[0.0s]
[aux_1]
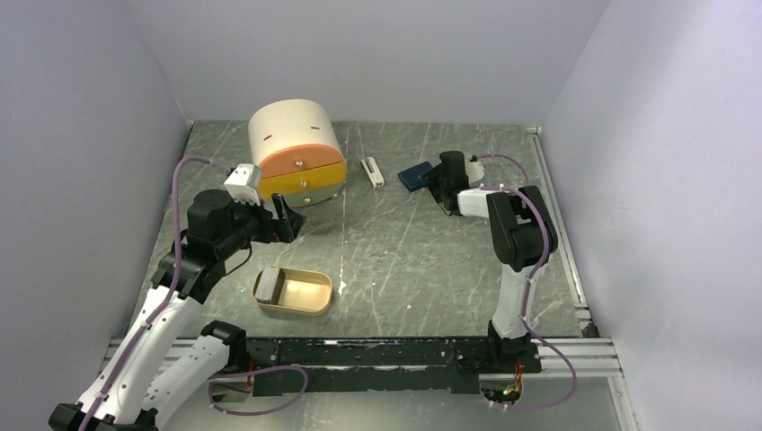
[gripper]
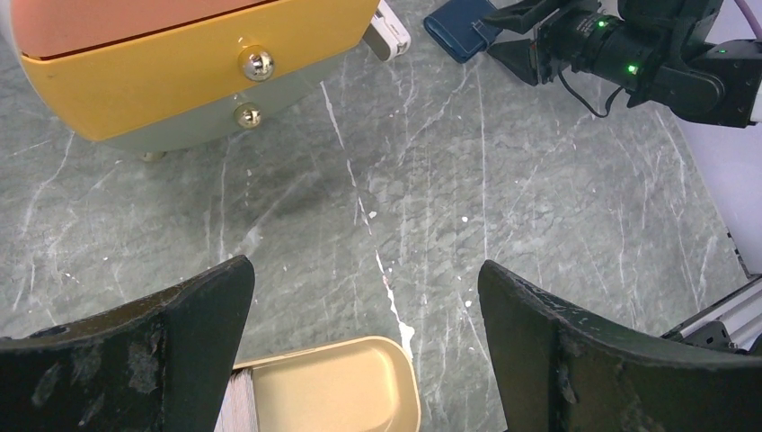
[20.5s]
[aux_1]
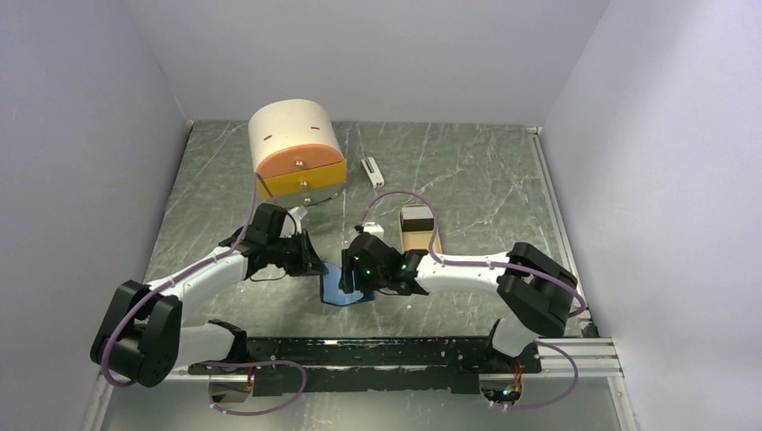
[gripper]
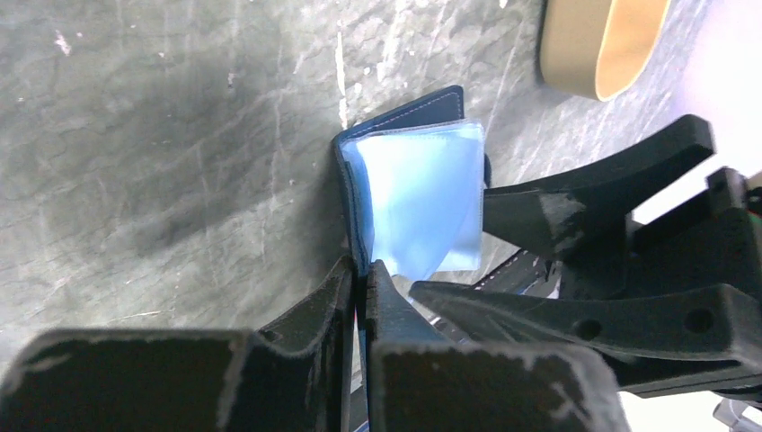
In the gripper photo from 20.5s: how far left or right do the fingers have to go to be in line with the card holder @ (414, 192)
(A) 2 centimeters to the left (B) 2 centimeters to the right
(B) 2 centimeters to the right
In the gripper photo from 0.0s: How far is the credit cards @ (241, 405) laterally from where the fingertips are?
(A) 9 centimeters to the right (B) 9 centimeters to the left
(B) 9 centimeters to the left
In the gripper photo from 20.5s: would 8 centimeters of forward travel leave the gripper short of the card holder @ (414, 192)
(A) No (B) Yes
(A) No
